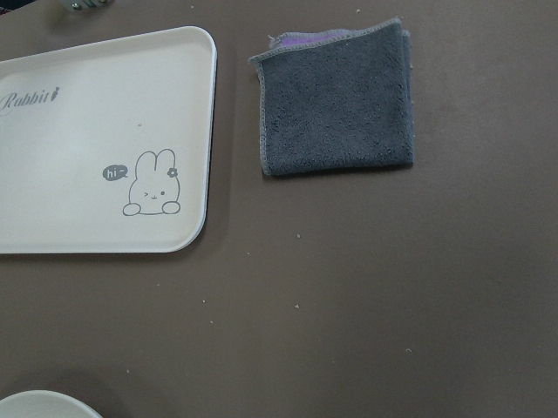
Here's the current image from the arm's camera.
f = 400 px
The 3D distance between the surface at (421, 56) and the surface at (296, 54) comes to 10.4 centimetres.
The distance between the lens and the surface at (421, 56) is 33.1 centimetres.
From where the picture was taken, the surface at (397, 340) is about 28.8 centimetres away.
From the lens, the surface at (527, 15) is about 31.4 centimetres away.
